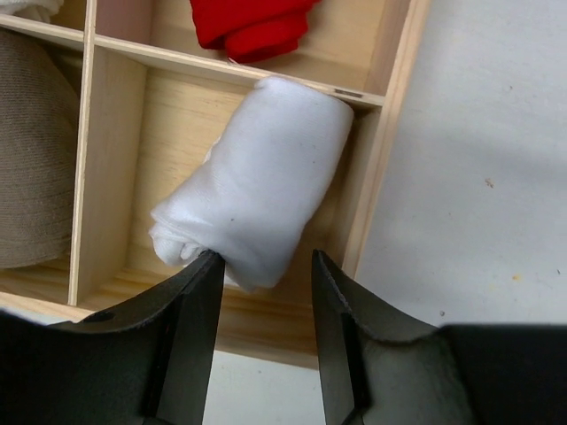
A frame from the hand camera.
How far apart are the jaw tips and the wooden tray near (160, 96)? ~9.5 centimetres
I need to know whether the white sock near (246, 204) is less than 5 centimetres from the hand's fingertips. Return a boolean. true
